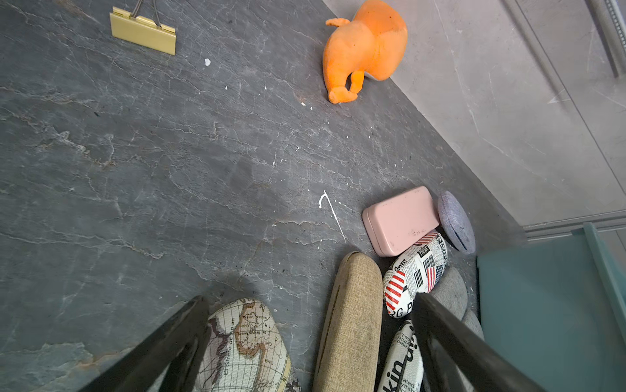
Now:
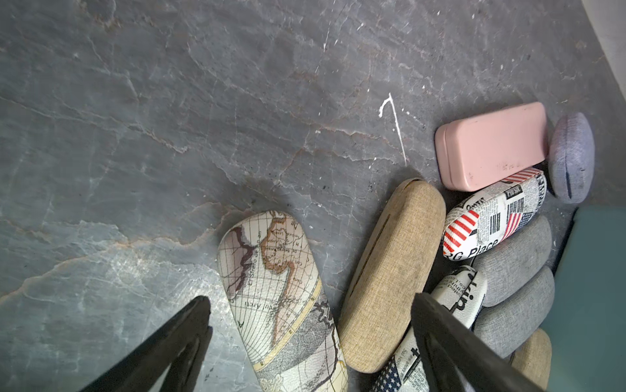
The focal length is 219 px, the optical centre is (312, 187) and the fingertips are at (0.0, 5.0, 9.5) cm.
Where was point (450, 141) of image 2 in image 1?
[372, 220]
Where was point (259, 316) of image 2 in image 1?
out of view
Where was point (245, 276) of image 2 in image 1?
[220, 366]
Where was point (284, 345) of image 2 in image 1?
out of view
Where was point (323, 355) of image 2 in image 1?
out of view
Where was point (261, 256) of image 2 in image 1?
[235, 342]
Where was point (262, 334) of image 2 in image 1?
out of view
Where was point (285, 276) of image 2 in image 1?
[257, 359]
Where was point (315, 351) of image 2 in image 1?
out of view
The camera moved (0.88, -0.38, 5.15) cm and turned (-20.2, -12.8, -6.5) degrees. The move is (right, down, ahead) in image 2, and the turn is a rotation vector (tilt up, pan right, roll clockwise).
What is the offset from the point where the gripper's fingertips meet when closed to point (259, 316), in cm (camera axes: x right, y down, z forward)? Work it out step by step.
Same point in image 1: out of view, so can't triangulate
Depth: about 13.8 cm
Right of the camera: about -3.3 cm
Down from the camera: about 7.6 cm
Offset = (right, down, depth) - fingertips = (-3.3, 7.6, 13.8) - (0.0, 5.0, 9.5) = (-3.3, 2.6, 4.3) cm
Would the fingertips close on that exact spot? no
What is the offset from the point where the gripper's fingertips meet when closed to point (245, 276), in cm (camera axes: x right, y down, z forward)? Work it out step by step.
Same point in image 1: (220, 366)
Lens distortion: small
With the camera's turn undone = (220, 366) rotated by (20.2, 12.8, 6.5) degrees = (273, 250)
Parallax in x = 273 - 245 = 28 px
Pixels from centre = 273 - 312 = -39 px
Depth = (focal length * move right - pixels from centre * move ahead) / parallax = (219 * 0.88 - (-39) * 5.15) / 28 = (192.72 - (-200.85)) / 28 = 393.57 / 28 = 14.1 cm
Right of the camera: about -4.3 cm
Down from the camera: about 5.3 cm
Offset = (right, down, depth) - fingertips = (-4.3, 5.3, 14.1) - (0.0, 5.0, 9.5) = (-4.3, 0.3, 4.6) cm
Would the fingertips close on that exact spot? no
